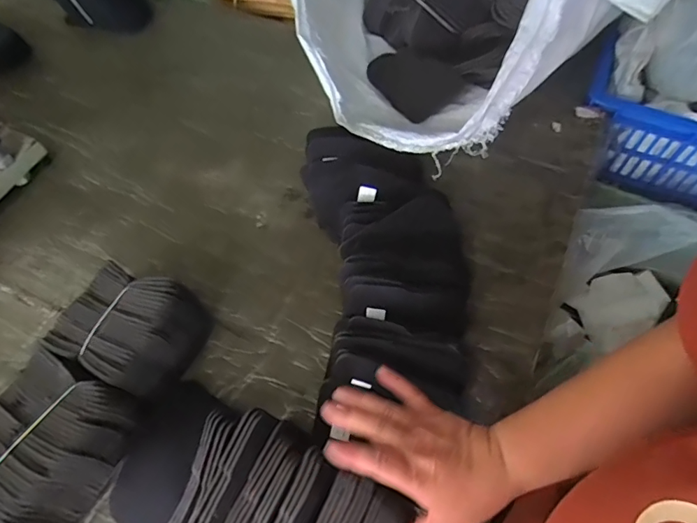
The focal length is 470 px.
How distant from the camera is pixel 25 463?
439 millimetres

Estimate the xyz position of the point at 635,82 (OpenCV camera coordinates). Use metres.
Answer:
(0.437, -0.272, 0.723)

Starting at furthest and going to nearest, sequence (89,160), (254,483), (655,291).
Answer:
(655,291) > (89,160) > (254,483)

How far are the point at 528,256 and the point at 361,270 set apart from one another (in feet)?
0.77

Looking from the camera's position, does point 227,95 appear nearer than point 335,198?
No

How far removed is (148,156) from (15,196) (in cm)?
19.8

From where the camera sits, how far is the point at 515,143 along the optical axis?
27.92 inches

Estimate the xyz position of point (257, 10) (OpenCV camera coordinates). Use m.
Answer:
(-0.168, -0.463, 0.875)

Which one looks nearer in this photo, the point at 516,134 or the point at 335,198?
the point at 335,198

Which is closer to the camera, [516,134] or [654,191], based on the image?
[516,134]

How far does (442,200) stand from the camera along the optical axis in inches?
23.55

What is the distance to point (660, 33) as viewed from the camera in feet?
2.27

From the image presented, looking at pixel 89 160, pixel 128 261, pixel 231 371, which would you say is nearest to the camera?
pixel 231 371

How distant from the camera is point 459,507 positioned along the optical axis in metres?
0.38

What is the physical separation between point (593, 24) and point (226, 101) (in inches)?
20.75

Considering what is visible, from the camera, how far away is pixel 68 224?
0.68m

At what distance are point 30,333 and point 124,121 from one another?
355 millimetres

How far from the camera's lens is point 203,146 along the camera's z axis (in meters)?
0.73

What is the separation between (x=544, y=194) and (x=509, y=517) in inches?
16.47

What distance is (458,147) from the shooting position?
61.6 centimetres

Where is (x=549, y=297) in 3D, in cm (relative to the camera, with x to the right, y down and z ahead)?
(24.6, 4.4, 58.2)

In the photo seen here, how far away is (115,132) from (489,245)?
1.966 ft

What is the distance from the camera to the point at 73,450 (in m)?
0.45
